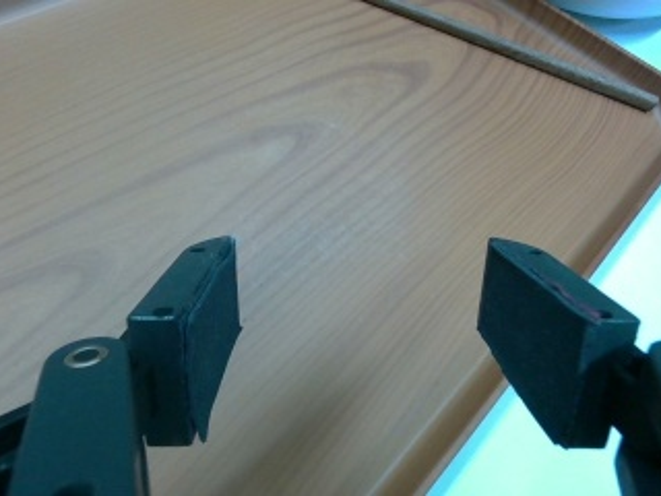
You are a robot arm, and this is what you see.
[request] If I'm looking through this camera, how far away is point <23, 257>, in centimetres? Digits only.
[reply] 15
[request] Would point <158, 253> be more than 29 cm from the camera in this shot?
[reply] No
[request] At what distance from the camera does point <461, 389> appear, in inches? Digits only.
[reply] 6
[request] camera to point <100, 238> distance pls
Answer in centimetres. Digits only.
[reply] 16
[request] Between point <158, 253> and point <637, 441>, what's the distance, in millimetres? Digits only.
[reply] 142
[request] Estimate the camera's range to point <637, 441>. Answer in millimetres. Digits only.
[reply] 66
